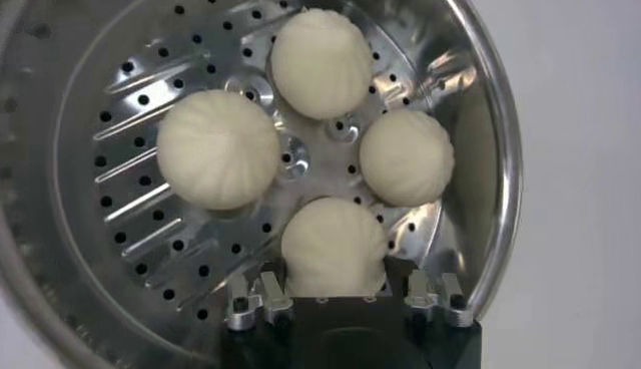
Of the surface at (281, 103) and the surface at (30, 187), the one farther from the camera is the surface at (281, 103).
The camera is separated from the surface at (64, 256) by 0.177 m.
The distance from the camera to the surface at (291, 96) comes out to 0.230 m.
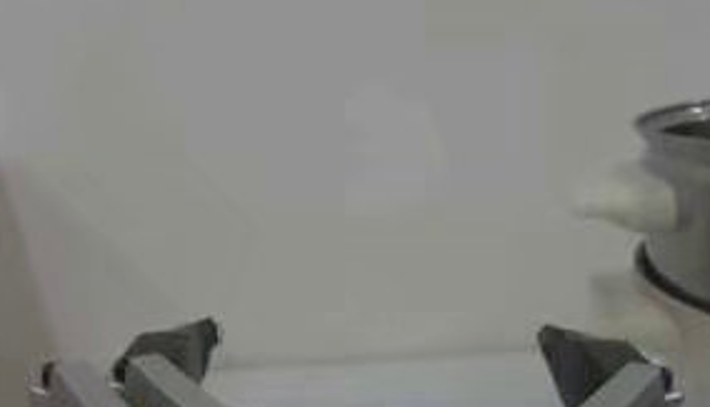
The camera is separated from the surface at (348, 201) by 0.687 m.
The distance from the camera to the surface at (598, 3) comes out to 0.649 m.
